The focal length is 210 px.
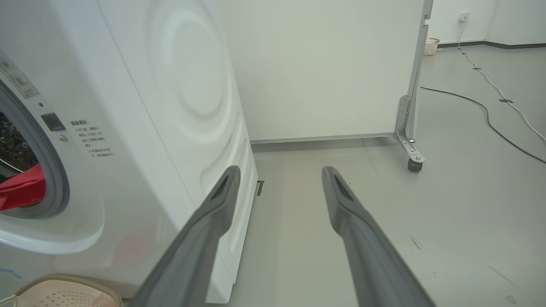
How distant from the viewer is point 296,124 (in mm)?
890

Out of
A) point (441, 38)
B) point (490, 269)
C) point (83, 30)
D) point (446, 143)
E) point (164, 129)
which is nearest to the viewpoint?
point (83, 30)

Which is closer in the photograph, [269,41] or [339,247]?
[339,247]

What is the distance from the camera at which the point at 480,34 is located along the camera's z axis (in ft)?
8.330

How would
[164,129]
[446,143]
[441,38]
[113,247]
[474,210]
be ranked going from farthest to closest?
[441,38] > [446,143] > [474,210] > [113,247] > [164,129]

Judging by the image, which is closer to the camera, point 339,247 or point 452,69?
point 339,247

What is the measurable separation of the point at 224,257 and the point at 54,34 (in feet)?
1.406

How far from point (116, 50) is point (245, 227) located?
0.513 meters

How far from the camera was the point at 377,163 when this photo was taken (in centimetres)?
85.2

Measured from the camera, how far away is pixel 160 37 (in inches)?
11.19

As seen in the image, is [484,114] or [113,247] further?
[484,114]

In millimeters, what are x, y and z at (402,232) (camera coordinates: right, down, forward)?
(359, 175, 586)

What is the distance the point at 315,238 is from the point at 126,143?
527mm

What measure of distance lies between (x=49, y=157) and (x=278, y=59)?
0.695 m

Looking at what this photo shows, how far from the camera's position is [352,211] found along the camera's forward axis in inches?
3.12

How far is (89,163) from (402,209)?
753mm

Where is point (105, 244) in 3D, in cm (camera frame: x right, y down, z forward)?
(-28.5, 12.5, 34.2)

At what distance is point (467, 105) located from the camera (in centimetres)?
117.8

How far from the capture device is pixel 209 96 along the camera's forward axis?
435 mm

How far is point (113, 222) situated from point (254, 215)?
0.448 meters

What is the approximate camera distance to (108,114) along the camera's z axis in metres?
0.204

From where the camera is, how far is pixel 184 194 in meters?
0.322

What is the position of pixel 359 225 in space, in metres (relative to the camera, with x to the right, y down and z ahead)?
(0.030, 0.019, 0.073)
